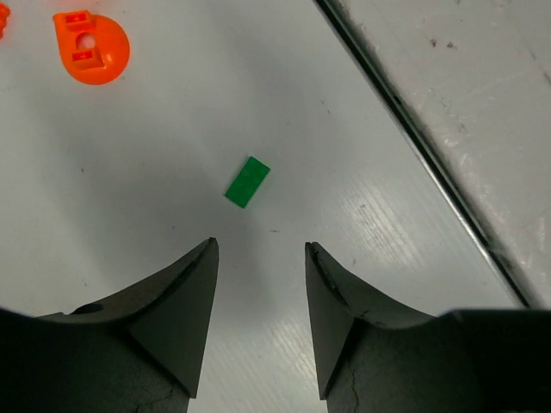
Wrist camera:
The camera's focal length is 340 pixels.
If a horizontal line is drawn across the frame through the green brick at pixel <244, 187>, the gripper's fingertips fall below it.
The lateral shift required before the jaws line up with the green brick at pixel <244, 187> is 1.5 centimeters left.
